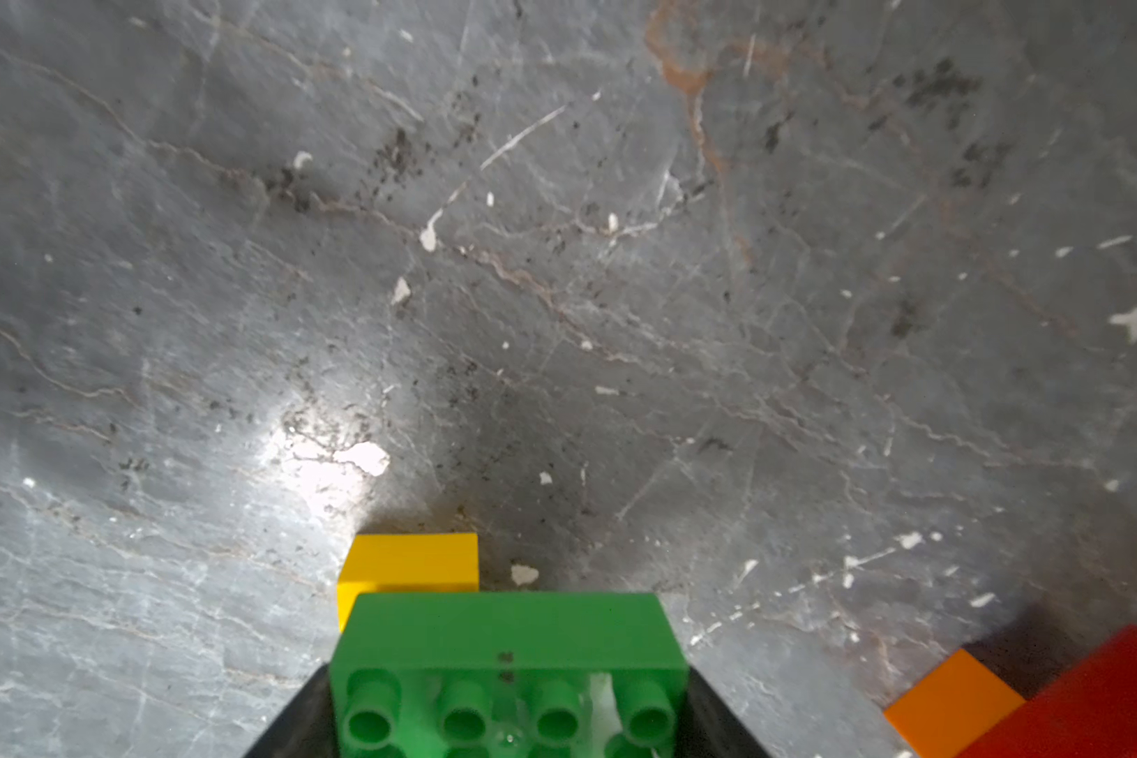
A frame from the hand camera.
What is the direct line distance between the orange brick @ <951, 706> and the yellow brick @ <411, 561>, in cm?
17.1 centimetres
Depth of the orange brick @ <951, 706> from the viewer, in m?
0.145 metres
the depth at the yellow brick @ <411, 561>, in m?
0.115 metres
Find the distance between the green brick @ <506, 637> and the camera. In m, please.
0.096 metres
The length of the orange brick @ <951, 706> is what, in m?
0.032 metres
